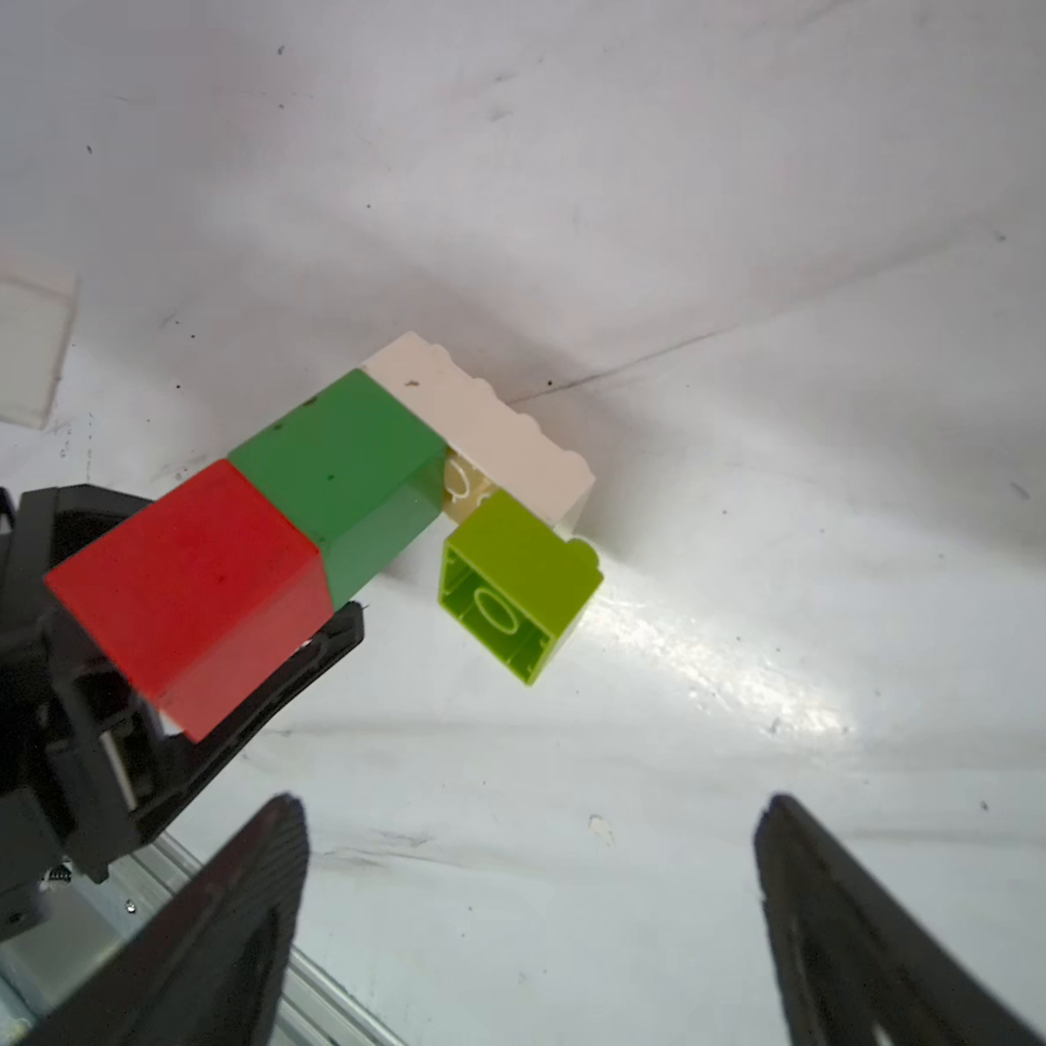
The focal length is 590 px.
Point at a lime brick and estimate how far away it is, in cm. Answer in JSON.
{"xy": [520, 580], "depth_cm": 12.6}
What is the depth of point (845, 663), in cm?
14.3
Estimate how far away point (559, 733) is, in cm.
18.9
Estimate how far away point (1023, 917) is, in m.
0.139
